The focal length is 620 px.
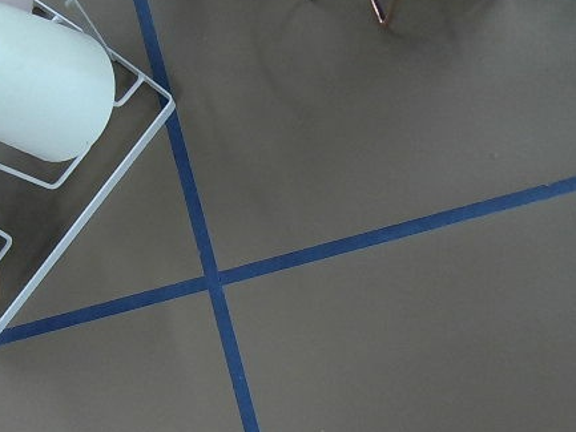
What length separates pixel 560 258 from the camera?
42.3 centimetres

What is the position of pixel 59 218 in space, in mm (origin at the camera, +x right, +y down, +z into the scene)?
(-160, 2, 424)

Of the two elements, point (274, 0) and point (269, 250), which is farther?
point (274, 0)

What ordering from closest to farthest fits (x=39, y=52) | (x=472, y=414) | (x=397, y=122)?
(x=39, y=52), (x=472, y=414), (x=397, y=122)

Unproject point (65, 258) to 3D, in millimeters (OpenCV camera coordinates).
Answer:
(-155, 29, 420)

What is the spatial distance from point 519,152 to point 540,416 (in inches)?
6.91

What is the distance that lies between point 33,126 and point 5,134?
0.048 ft

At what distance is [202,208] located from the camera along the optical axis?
427 millimetres

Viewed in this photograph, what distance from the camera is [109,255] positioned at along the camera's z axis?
421 millimetres

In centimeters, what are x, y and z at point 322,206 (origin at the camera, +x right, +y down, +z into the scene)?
(2.3, -0.6, 42.8)

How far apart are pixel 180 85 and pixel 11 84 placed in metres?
0.165

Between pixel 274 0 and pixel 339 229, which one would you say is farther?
pixel 274 0

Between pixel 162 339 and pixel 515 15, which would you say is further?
pixel 515 15

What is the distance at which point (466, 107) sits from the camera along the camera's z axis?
440 mm

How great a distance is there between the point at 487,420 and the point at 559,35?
0.874ft

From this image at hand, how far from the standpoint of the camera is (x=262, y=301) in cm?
41.6

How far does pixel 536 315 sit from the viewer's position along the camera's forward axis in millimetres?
417

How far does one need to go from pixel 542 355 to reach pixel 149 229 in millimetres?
274

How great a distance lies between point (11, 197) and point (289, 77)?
0.213 meters

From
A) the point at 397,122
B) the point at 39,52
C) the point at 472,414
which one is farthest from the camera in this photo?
the point at 397,122

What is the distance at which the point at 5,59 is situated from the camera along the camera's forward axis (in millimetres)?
283

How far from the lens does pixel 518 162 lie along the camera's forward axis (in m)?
0.434

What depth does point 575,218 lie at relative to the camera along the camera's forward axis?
428mm
